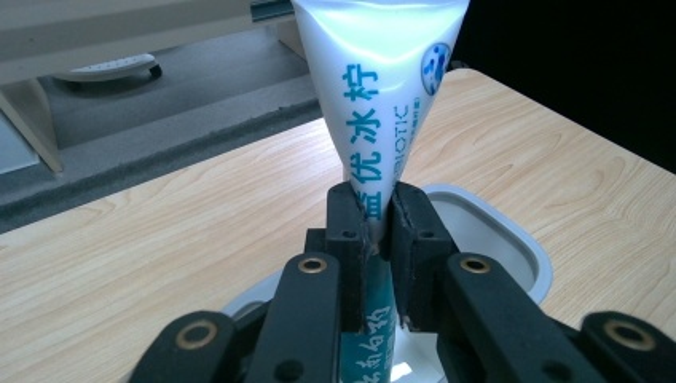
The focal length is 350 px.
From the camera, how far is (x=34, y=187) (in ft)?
3.635

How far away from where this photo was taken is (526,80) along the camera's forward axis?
1.052 m

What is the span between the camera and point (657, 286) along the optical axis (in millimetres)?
273

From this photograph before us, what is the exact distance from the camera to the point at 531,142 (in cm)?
39.5

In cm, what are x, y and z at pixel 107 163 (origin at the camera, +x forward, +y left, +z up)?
(119.3, 80.1, 9.8)

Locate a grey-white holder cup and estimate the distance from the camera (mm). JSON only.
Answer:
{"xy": [499, 240], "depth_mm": 174}

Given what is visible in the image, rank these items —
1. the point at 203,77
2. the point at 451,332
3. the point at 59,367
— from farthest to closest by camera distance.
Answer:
the point at 203,77
the point at 59,367
the point at 451,332

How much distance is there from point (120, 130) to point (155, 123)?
127mm

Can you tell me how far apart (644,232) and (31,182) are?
1.518 metres

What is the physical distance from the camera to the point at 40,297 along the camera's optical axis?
0.255 metres

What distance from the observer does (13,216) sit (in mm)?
1029

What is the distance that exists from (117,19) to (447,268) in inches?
49.81

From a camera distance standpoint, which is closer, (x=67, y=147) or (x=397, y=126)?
(x=397, y=126)

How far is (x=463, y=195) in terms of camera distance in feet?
0.603

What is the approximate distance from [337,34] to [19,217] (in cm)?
135.2

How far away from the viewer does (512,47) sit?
3.509 feet

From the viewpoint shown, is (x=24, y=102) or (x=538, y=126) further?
(x=24, y=102)

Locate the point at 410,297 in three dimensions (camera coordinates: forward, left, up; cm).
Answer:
(8.0, -1.7, -2.5)
